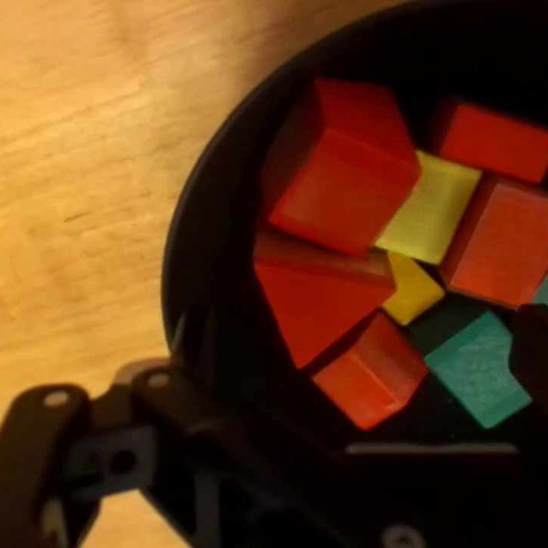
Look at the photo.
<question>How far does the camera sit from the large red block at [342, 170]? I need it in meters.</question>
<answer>0.153 m</answer>
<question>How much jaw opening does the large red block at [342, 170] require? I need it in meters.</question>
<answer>0.044 m</answer>
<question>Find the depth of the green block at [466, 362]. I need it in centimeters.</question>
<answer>19.5 cm</answer>
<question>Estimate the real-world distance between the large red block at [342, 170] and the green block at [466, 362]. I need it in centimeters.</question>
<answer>8.8 cm</answer>
